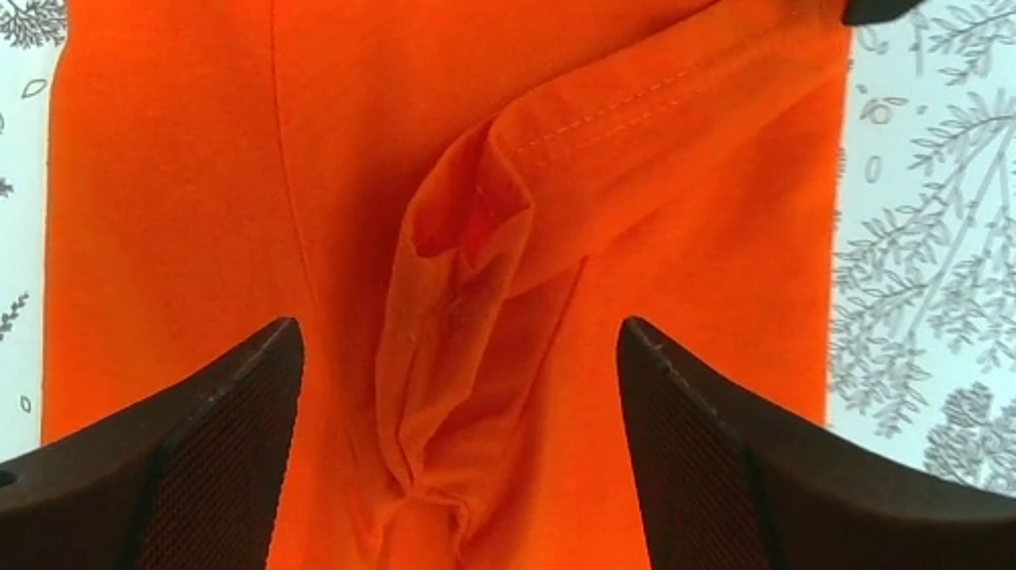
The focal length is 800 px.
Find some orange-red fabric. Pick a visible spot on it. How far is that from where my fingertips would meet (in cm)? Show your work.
Where the fingertips would meet: pixel (457, 336), depth ≈ 14.9 cm
Orange-red fabric: pixel (453, 70), depth ≈ 20.5 cm
Forward = object depth - fingertip depth = 20.5 - 14.9 = 5.6 cm
Right of the fingertips ≈ -0.2 cm
Down from the fingertips ≈ -6.1 cm
Straight-line distance = sqrt(forward^2 + right^2 + down^2) = sqrt(5.6^2 + (-0.2)^2 + (-6.1)^2) = 8.3 cm
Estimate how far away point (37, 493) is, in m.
0.07
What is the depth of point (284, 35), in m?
0.20
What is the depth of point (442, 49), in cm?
20.5
